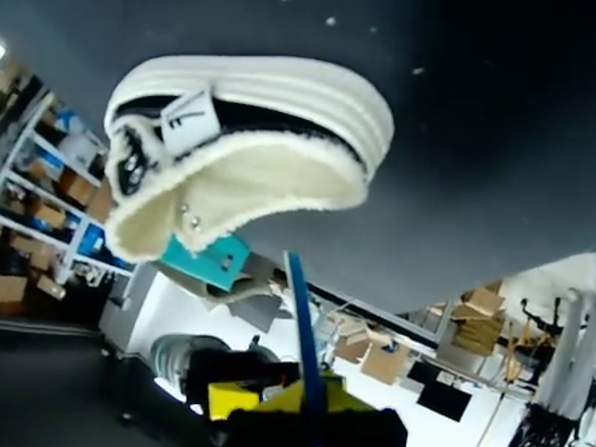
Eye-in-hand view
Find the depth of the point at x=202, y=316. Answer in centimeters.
344.6

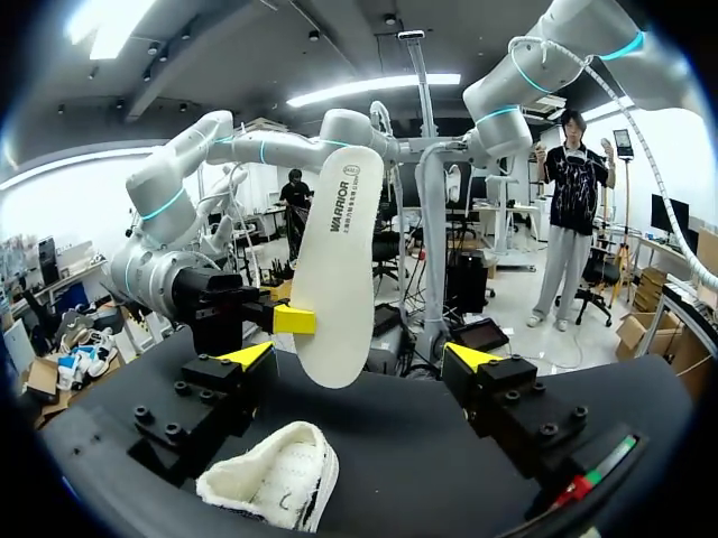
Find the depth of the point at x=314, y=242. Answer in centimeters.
22.7

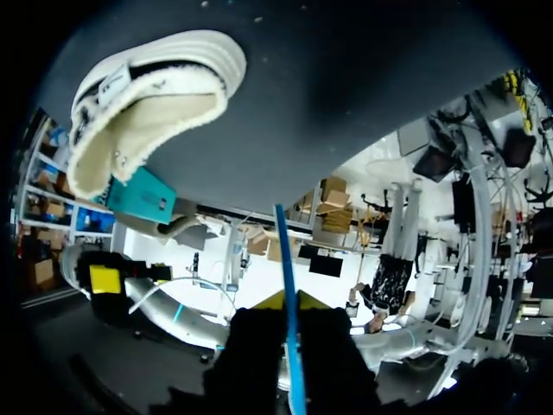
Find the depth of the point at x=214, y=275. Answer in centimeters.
297.7

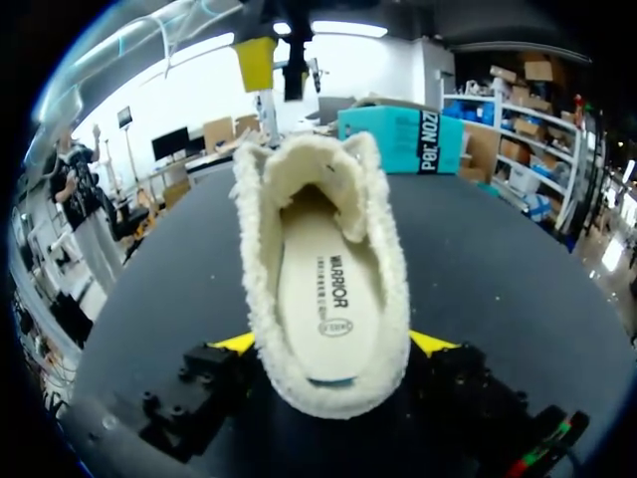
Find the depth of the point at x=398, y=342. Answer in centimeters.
7.1

